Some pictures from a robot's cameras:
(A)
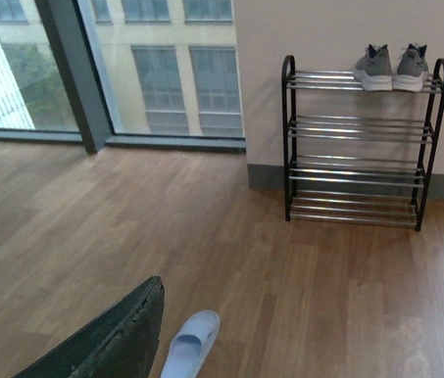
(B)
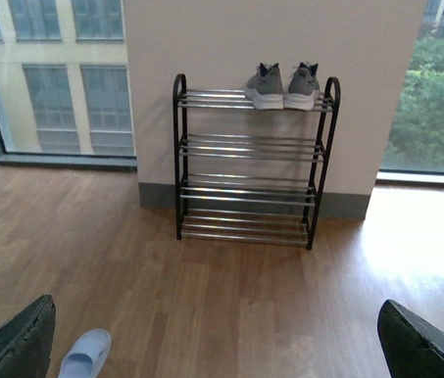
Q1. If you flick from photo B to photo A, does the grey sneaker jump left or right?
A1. Right

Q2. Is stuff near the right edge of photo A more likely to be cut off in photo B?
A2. No

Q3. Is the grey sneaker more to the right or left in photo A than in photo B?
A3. Right

